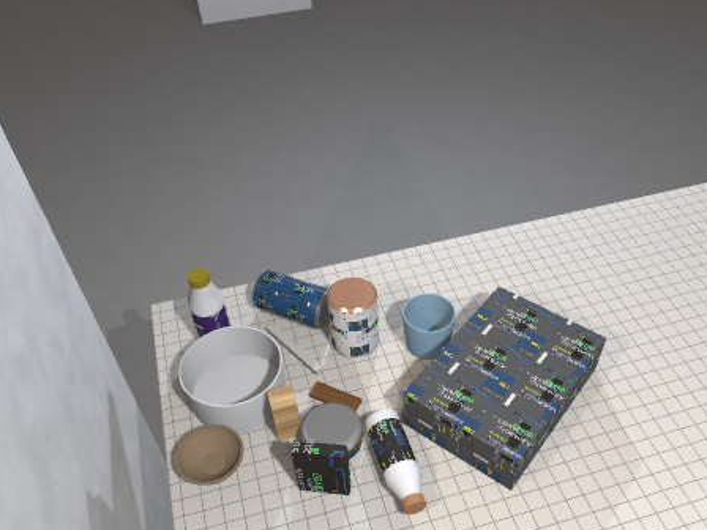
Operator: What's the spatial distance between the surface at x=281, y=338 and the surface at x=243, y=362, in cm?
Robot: 7.0
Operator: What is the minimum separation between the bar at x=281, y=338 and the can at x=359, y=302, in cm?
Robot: 3.9
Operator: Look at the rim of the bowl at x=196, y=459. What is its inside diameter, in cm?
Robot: 8.5
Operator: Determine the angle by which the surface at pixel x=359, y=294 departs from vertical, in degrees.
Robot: 90
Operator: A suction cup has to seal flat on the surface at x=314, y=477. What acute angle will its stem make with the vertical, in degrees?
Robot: 90
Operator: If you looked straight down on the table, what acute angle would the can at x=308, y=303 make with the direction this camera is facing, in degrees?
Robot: 61
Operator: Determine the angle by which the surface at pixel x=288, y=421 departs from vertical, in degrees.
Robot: 0
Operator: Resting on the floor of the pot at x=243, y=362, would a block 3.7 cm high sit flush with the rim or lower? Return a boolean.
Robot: True
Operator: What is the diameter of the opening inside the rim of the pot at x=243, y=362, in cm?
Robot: 14.1
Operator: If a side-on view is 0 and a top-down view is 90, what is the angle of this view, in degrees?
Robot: 43
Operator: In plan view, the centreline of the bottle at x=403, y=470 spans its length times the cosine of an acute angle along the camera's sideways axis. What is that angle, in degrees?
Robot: 74
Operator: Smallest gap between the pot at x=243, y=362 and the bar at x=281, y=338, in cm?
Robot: 3.3
